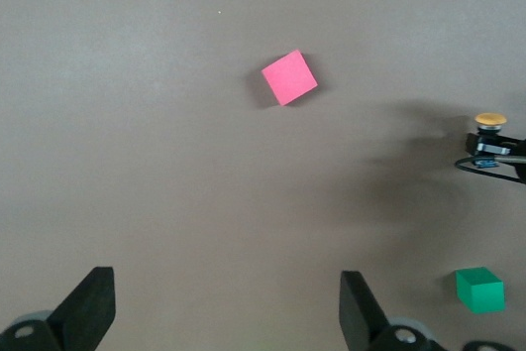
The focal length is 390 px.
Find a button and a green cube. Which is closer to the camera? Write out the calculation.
Button: pixel (491, 119), depth ~ 46.9 cm
Green cube: pixel (478, 290), depth ~ 59.3 cm
Compare the depths: 46.9 < 59.3
Closer to the camera: button
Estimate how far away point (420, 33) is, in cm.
58.5
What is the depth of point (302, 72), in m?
0.54
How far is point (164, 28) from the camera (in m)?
0.59
